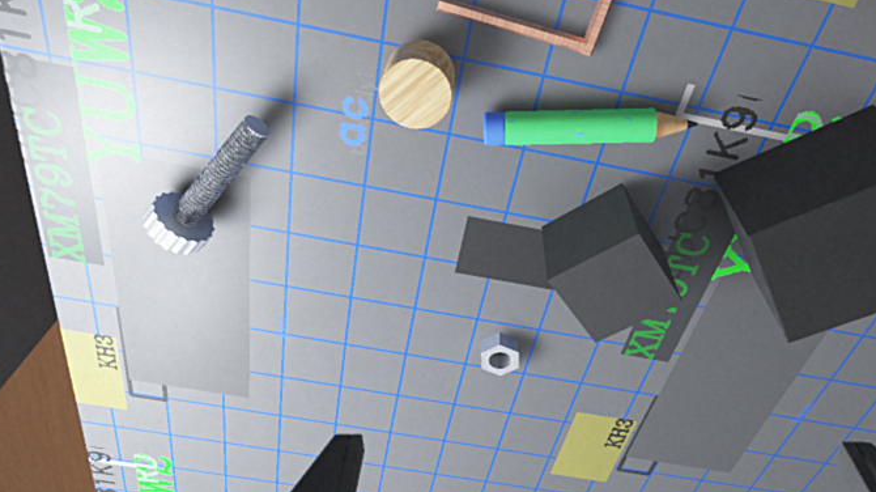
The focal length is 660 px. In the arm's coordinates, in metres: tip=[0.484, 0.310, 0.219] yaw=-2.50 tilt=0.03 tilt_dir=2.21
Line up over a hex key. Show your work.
Hex key: pixel (535, 29)
Going straight down, the gripper lands at: (527, 7)
Error right in the picture ≈ 0.004 m
Error up in the picture ≈ -0.009 m
Picture right, in the arm's axes = (cos(yaw), sin(yaw)) = (cos(-2.50), sin(-2.50)) = (-0.801, -0.598)
Picture up, in the arm's axes = (-sin(yaw), cos(yaw)) = (0.598, -0.801)
Move = error right · picture right + error up · picture up = 0.004 · (-0.801, -0.598) + (-0.009) · (0.598, -0.801) = (-0.009, 0.005) m
New position = tip + move = (0.484, 0.310) + (-0.009, 0.005) = (0.475, 0.315) m
Length of the move = √((-0.009)² + 0.005²) = 0.010 m
Lined up already (within 0.02 m)? 0.010 < 0.02, so yes
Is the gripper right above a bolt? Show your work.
Bolt: pixel (186, 213)
Going straight down, the gripper lands at: (527, 7)
Error right in the picture ≈ -0.196 m
Error up in the picture ≈ -0.108 m
Picture right, in the arm's axes = (cos(yaw), sin(yaw)) = (cos(-2.50), sin(-2.50)) = (-0.801, -0.598)
Picture up, in the arm's axes = (-sin(yaw), cos(yaw)) = (0.598, -0.801)
Move = error right · picture right + error up · picture up = -0.196 · (-0.801, -0.598) + (-0.108) · (0.598, -0.801) = (0.092, 0.204) m
New position = tip + move = (0.484, 0.310) + (0.092, 0.204) = (0.576, 0.514) m
Length of the move = √(0.092² + 0.204²) = 0.224 m
Lined up (within 0.02 m)? 0.224 ≥ 0.02, so no
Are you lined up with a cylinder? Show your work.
Cylinder: pixel (417, 84)
Going straight down, the gripper lands at: (527, 7)
Error right in the picture ≈ -0.055 m
Error up in the picture ≈ -0.029 m
Picture right, in the arm's axes = (cos(yaw), sin(yaw)) = (cos(-2.50), sin(-2.50)) = (-0.801, -0.598)
Picture up, in the arm's axes = (-sin(yaw), cos(yaw)) = (0.598, -0.801)
Move = error right · picture right + error up · picture up = -0.055 · (-0.801, -0.598) + (-0.029) · (0.598, -0.801) = (0.027, 0.056) m
New position = tip + move = (0.484, 0.310) + (0.027, 0.056) = (0.511, 0.366) m
Length of the move = √(0.027² + 0.056²) = 0.062 m
Lined up (within 0.02 m)? 0.062 ≥ 0.02, so no
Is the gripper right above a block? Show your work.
Block: pixel (608, 264)
Going straight down, the gripper lands at: (527, 7)
Error right in the picture ≈ 0.047 m
Error up in the picture ≈ -0.121 m
Picture right, in the arm's axes = (cos(yaw), sin(yaw)) = (cos(-2.50), sin(-2.50)) = (-0.801, -0.598)
Picture up, in the arm's axes = (-sin(yaw), cos(yaw)) = (0.598, -0.801)
Move = error right · picture right + error up · picture up = 0.047 · (-0.801, -0.598) + (-0.121) · (0.598, -0.801) = (-0.110, 0.069) m
New position = tip + move = (0.484, 0.310) + (-0.110, 0.069) = (0.374, 0.379) m
Length of the move = √((-0.110)² + 0.069²) = 0.130 m
Lined up (within 0.02 m)? 0.130 ≥ 0.02, so no
